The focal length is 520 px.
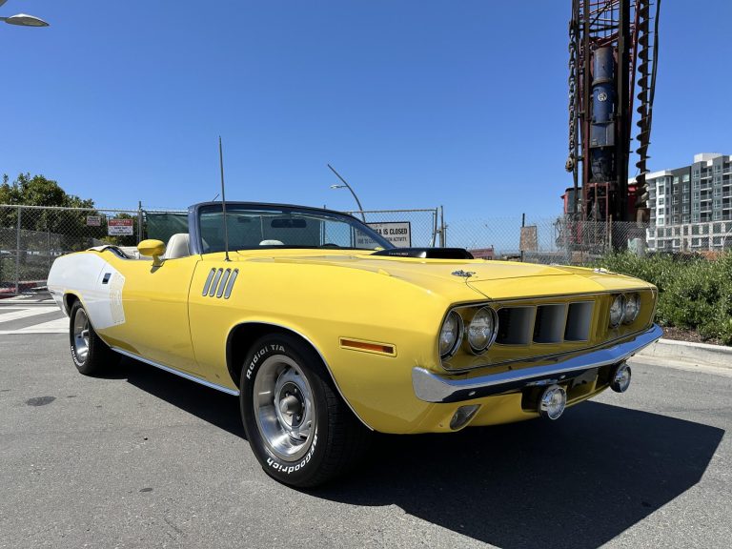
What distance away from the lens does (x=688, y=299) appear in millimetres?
6676

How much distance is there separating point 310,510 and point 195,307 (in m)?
1.32

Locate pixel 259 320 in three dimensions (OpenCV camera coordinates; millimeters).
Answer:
(-521, 227, 2533)

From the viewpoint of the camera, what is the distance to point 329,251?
12.3ft

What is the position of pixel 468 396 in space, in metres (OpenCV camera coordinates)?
(0.39, 0.46, 1.97)

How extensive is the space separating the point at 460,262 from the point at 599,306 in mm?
749

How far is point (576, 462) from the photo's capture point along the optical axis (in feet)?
9.56

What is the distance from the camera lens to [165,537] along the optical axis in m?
2.13

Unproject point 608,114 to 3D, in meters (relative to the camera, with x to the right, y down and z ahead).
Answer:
(9.11, -6.00, 19.42)

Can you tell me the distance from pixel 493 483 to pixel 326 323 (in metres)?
1.24

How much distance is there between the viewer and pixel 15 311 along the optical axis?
10.2 m

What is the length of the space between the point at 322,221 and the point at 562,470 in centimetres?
254

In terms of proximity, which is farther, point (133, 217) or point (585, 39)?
point (585, 39)

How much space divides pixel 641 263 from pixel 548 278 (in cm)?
644

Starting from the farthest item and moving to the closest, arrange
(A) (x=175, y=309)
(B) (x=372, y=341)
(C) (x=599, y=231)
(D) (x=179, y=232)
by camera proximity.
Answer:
(C) (x=599, y=231) > (D) (x=179, y=232) > (A) (x=175, y=309) > (B) (x=372, y=341)

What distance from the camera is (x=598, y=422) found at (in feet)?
11.9

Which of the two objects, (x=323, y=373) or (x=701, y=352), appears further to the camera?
(x=701, y=352)

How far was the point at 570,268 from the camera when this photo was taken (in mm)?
3180

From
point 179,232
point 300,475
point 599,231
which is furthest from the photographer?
point 599,231

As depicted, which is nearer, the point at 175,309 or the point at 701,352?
the point at 175,309

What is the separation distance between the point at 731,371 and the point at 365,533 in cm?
494

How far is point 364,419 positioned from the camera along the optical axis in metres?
2.21

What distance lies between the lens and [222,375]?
2.93 meters
